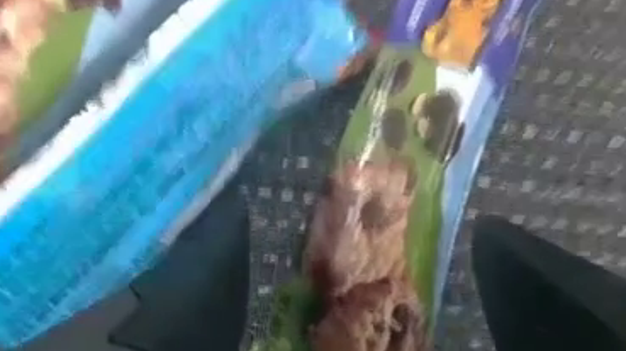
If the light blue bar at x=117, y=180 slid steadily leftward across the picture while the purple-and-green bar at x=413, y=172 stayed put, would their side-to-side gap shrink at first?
no
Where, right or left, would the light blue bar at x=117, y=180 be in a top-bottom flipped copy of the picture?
left
